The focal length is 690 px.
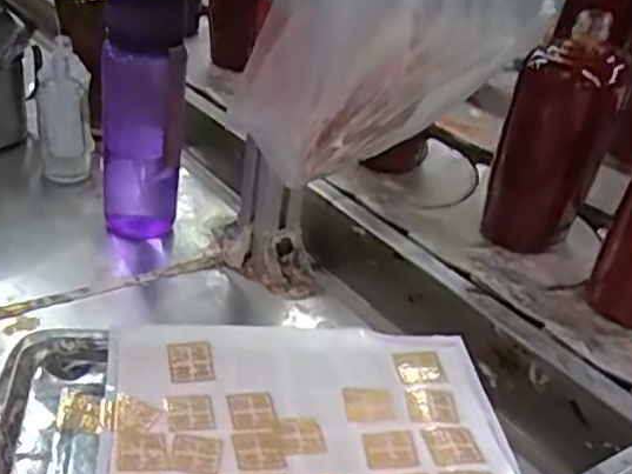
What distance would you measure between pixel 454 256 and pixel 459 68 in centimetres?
23.5

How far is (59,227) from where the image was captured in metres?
0.69

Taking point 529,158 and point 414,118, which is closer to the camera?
point 414,118

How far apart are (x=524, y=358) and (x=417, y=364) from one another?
3.00 inches

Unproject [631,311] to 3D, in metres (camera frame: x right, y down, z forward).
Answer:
(0.247, 0.065, 0.603)

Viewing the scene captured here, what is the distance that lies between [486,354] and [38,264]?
1.467ft

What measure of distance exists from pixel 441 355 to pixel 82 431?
0.27 m

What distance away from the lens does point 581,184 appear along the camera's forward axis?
0.64 meters

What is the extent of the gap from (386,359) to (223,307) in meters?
0.15

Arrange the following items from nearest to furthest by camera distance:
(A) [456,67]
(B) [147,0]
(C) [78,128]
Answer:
(A) [456,67]
(B) [147,0]
(C) [78,128]

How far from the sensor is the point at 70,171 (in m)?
0.72

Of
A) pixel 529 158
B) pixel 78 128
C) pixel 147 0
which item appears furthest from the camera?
pixel 78 128

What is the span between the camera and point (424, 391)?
0.50 m

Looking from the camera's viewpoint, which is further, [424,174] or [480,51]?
[424,174]

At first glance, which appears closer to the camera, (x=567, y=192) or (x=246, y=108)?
(x=246, y=108)

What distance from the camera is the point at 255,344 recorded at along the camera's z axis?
0.51 m

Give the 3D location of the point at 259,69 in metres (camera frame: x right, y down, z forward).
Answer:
(-0.039, -0.101, 0.456)

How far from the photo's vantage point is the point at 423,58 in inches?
17.00

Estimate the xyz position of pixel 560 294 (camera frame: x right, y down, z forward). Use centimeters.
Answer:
(20.2, 5.4, 62.8)

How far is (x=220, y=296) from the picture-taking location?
0.60 m

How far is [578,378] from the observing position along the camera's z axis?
0.51 m

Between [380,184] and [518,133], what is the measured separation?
15.2 centimetres

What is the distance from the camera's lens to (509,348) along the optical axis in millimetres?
542
